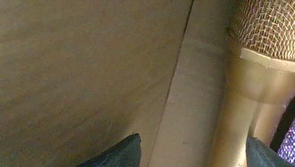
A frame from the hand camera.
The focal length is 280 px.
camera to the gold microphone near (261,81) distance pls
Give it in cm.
about 13.4 cm
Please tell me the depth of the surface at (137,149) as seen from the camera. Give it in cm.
about 14.2 cm
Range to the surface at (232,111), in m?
about 0.150 m
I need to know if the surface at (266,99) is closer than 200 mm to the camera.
yep
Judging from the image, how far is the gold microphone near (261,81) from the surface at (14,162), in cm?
about 10.8 cm
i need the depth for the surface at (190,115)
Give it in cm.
about 19.6 cm
